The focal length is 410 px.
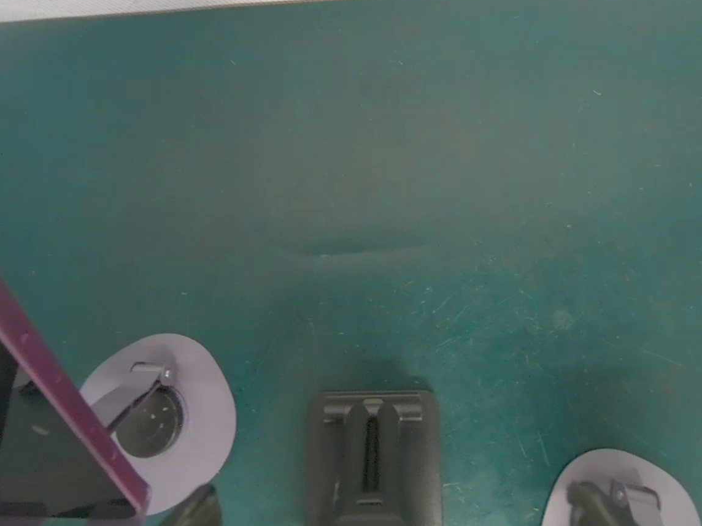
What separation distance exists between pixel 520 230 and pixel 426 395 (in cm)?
10.7

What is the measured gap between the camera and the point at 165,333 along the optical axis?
243 millimetres

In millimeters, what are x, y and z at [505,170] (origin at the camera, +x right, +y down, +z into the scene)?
(97, -54, 249)

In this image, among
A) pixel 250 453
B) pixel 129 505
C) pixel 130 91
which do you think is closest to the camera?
pixel 129 505

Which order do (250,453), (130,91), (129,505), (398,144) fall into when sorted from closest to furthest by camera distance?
(129,505)
(250,453)
(398,144)
(130,91)

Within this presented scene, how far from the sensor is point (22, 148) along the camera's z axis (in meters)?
0.278

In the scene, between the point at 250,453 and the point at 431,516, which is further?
the point at 250,453

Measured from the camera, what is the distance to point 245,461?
224 mm

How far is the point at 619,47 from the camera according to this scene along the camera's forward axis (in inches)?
10.29

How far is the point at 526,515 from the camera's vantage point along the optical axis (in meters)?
0.205

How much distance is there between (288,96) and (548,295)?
0.197 meters

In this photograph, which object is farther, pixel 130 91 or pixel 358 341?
pixel 130 91

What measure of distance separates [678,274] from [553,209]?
0.267 ft

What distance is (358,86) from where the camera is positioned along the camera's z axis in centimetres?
27.0

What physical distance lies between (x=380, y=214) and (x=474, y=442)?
0.434ft

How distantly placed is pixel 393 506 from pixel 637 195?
8.83 inches

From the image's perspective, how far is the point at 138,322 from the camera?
246 millimetres

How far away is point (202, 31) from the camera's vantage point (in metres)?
0.288

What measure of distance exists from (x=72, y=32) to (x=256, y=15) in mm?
119

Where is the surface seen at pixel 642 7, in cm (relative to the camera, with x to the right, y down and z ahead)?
(20.0, -16.3, 26.7)

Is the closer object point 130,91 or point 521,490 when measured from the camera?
point 521,490

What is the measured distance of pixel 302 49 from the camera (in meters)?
0.279

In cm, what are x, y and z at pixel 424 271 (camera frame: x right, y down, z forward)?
(4.4, 0.5, 23.9)
